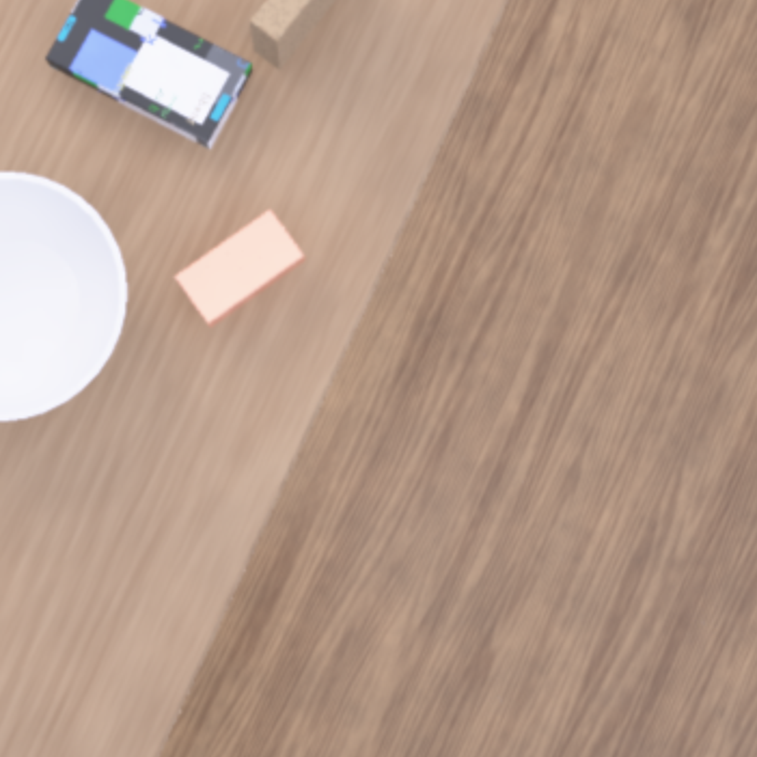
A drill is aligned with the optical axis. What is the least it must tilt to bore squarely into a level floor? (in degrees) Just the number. 4
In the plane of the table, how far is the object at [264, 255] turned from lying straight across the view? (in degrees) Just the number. 36
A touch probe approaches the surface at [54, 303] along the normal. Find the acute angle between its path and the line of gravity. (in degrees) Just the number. 0
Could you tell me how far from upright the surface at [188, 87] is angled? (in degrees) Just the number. 90
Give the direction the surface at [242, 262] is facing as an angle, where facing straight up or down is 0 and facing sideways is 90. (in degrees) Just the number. 0
